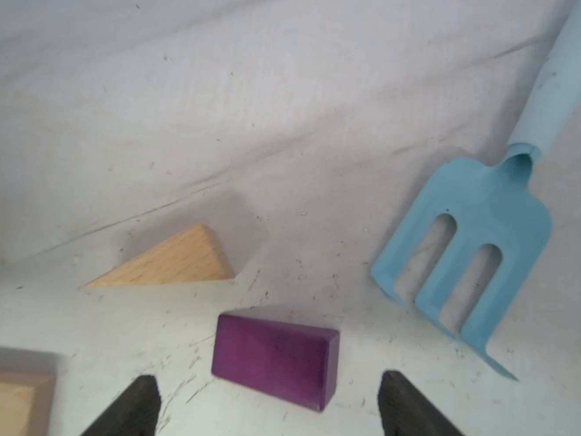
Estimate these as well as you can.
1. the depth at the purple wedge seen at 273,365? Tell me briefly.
Somewhere near 138 millimeters.
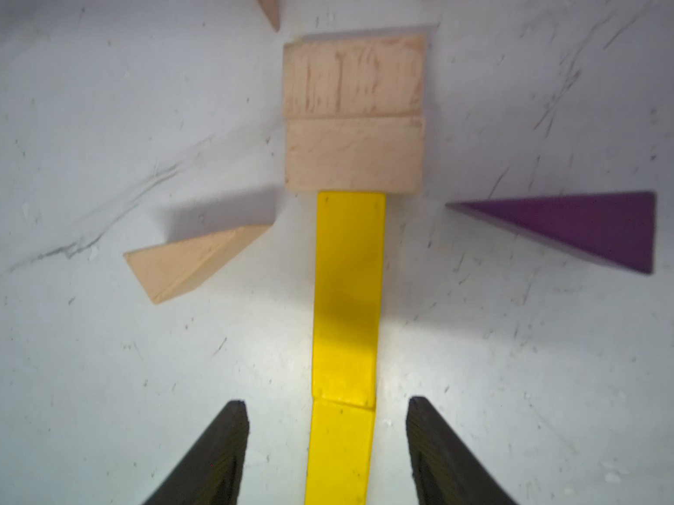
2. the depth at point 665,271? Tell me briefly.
Somewhere near 126 millimeters.
